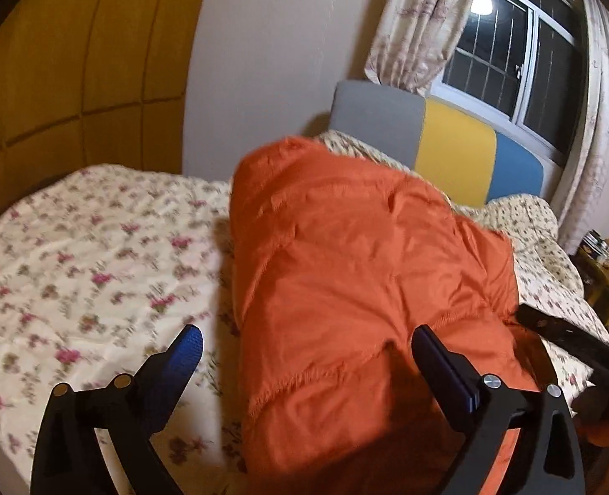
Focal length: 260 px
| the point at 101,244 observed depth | 277 mm |
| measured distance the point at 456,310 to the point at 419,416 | 68 mm |
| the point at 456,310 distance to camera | 126 mm |
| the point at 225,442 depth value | 130 mm |
